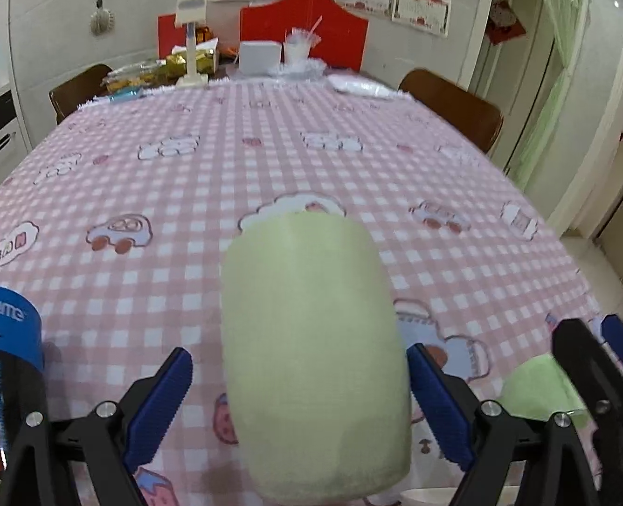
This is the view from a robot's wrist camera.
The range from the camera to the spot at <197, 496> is 3.7 in.
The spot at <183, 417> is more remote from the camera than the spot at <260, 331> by 1.2 in.
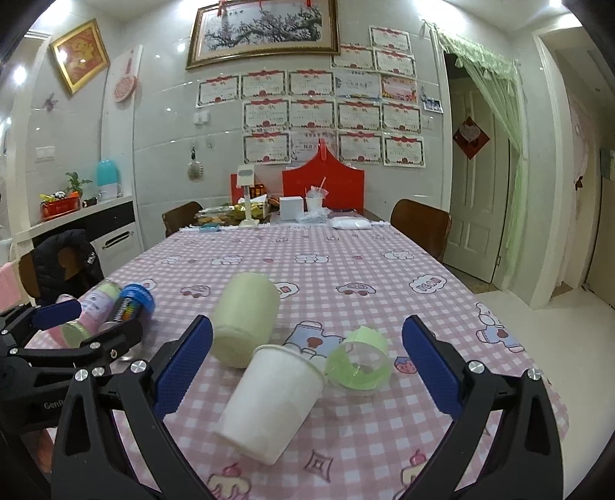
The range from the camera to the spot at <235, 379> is 9.1 in.
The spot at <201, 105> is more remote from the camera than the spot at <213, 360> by 35.8 in.
